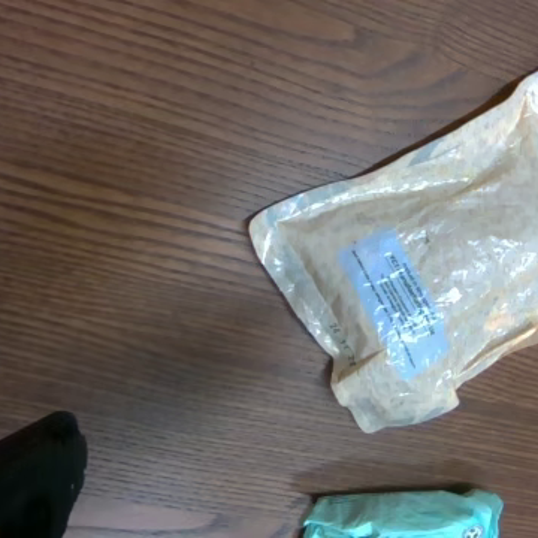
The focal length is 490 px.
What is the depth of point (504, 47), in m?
0.292
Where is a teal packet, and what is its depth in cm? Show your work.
Position in the image: (408, 514)
Endpoints: (310, 514), (499, 514)
Apparent span = 499 − 310 = 189 px
Physical span ≈ 11.3 cm
Distance = focal length × physical span ÷ apparent span = 490 × 11.3 ÷ 189 = 29.3 cm
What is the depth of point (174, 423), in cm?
26.3
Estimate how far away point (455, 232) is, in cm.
26.4
